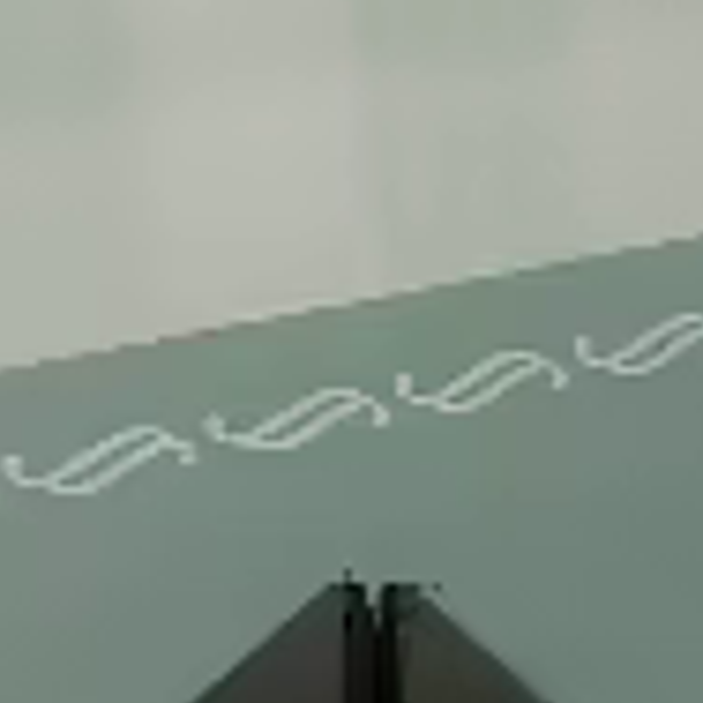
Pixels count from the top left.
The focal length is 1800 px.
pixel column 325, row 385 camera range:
0.314m
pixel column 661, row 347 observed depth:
0.333m
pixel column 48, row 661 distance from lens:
0.305m
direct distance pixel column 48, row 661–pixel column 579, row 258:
0.118m
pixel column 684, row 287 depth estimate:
0.333m
